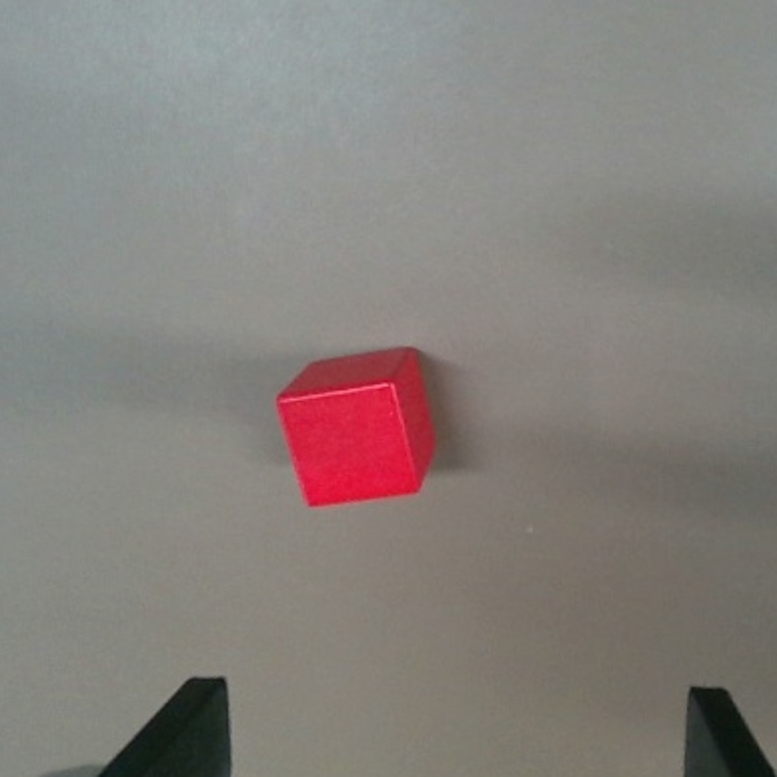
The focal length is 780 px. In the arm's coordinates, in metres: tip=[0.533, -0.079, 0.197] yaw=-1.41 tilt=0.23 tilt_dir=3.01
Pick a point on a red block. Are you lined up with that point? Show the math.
Red block: pixel (355, 411)
Where the gripper would land: (513, 438)
Error right in the image ≈ -0.059 m
Error up in the image ≈ 0.028 m
Image right, in the arm's axes = (cos(yaw), sin(yaw)) = (cos(-1.41), sin(-1.41)) = (0.160, -0.987)
Image up, in the arm's axes = (-sin(yaw), cos(yaw)) = (0.987, 0.160)
Move = error right × image right + error up × image up = -0.059 × (0.160, -0.987) + 0.028 × (0.987, 0.160) = (0.018, 0.063) m
Target = tip + move = (0.533, -0.079) + (0.018, 0.063) = (0.551, -0.016) m
Length of the move = √(0.018² + 0.063²) = 0.066 m
Lined up (within 0.02 m)? 0.066 ≥ 0.02, so no
